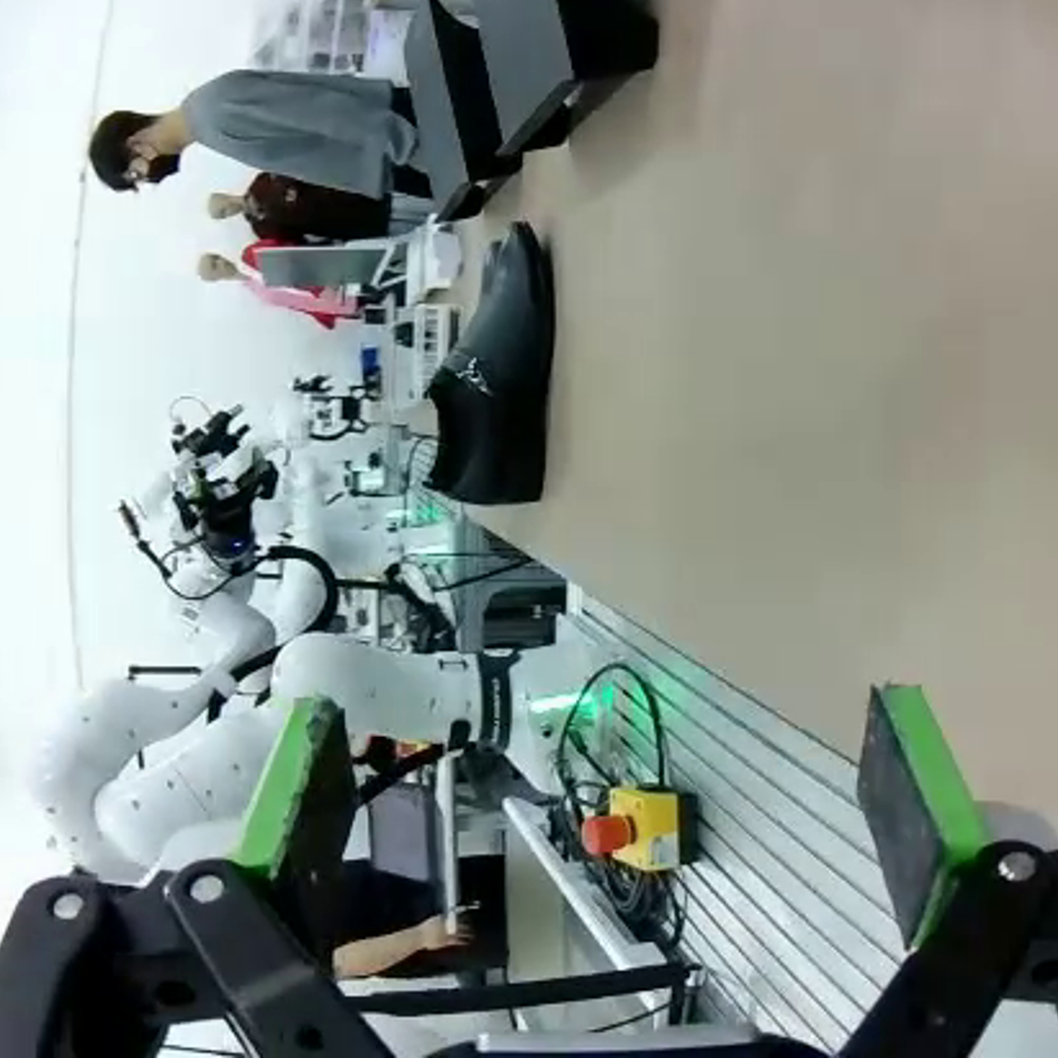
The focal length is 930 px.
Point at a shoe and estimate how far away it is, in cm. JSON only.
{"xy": [490, 374], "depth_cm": 85.1}
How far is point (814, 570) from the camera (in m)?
0.42
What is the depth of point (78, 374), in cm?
459.8
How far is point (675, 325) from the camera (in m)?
0.59
